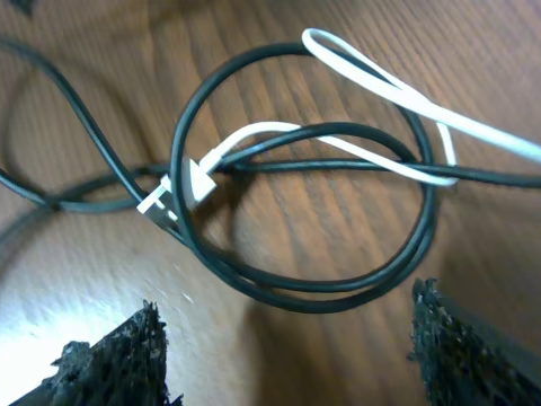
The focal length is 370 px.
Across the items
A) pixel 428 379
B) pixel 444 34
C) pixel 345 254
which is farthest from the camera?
pixel 444 34

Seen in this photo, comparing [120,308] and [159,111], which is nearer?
[120,308]

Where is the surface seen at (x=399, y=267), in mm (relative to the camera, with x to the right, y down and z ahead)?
(52, 26, 146)

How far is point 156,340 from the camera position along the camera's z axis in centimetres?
9.7

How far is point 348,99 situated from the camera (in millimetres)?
172

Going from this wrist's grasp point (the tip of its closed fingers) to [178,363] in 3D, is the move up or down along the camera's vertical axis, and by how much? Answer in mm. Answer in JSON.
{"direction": "down", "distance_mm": 23}

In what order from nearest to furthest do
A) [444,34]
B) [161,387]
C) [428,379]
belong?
[428,379], [161,387], [444,34]

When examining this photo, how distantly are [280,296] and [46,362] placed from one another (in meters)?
0.085

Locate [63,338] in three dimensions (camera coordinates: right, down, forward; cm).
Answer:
(-7.4, 4.9, 13.1)

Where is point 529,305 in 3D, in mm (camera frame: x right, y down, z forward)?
(106, 42, 147)

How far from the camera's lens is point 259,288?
13.8 centimetres

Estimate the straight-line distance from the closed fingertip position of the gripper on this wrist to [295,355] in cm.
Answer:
4.6

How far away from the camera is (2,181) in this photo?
0.477ft

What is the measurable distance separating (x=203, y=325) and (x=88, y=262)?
0.050 m

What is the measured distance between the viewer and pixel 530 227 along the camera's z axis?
158mm

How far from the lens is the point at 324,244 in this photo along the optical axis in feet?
0.489

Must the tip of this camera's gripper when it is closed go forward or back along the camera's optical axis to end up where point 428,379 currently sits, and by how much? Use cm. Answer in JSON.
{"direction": "back", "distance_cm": 1.8}

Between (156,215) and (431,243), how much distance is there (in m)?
0.111

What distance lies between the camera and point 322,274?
14.5cm

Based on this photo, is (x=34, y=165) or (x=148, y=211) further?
(x=34, y=165)

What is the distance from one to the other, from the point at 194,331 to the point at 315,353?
4.5 cm

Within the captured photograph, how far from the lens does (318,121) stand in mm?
167

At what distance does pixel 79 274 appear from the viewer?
139 mm

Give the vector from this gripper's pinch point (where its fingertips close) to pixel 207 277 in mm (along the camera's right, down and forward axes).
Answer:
(-25, -5, 47)

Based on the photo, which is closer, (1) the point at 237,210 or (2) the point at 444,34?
(1) the point at 237,210

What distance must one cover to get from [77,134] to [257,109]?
0.078 metres

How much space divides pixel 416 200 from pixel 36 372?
160 millimetres
